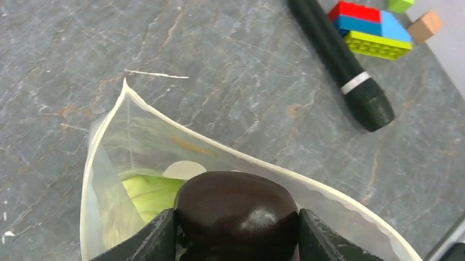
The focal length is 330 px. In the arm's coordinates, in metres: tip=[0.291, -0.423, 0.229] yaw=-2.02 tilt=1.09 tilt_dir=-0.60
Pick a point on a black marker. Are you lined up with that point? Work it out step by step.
Black marker: at (365, 98)
Spot straight below the gripper: (239, 217)
Offset right in the picture ≈ 0.210 m
Offset up in the picture ≈ 0.157 m
Picture right, in the arm's axes = (cos(yaw), sin(yaw)) = (cos(-2.02), sin(-2.02)) = (-0.434, -0.901)
Picture up, in the arm's axes = (-sin(yaw), cos(yaw)) = (0.901, -0.434)
Move = offset right × picture right + offset up × picture up = 0.210 × (-0.434, -0.901) + 0.157 × (0.901, -0.434) = (0.050, -0.257) m
Target = tip + move = (0.291, -0.423) + (0.050, -0.257) = (0.341, -0.680) m
Distance to move = √(0.050² + (-0.257)²) = 0.262 m
Lined up (within 0.02 m)? 0.262 ≥ 0.02, so no
